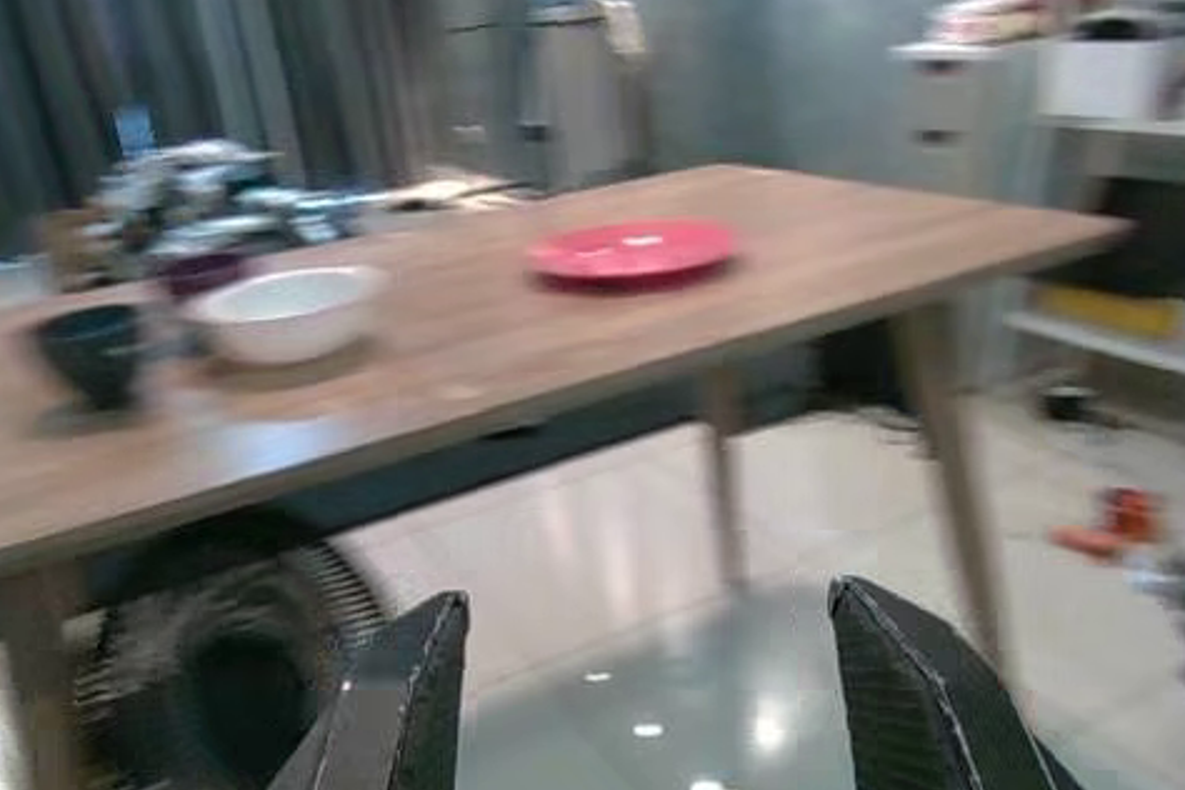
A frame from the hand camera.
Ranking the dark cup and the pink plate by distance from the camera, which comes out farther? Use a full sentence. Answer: Of the pair the dark cup and the pink plate, the one farther out is the pink plate.
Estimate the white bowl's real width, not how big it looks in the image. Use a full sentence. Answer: The real-world width of the white bowl is close to 14.3 cm.
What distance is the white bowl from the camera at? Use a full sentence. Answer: From where the picture was taken, the white bowl is about 84.5 cm away.
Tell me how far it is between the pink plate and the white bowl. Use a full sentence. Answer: A string stretched from the pink plate to the white bowl would measure 33.1 cm.
